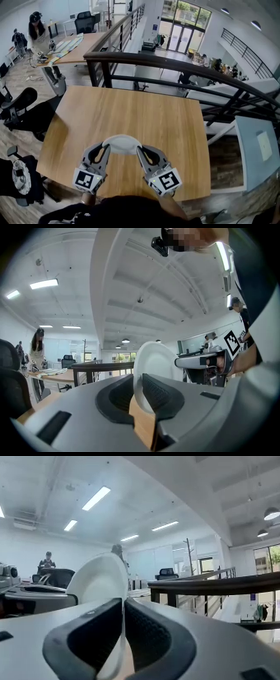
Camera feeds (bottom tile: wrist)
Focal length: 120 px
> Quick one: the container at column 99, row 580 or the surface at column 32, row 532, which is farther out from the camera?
The surface at column 32, row 532
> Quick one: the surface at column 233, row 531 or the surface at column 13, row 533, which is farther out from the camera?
The surface at column 233, row 531
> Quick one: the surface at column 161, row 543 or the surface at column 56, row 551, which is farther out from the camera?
The surface at column 161, row 543
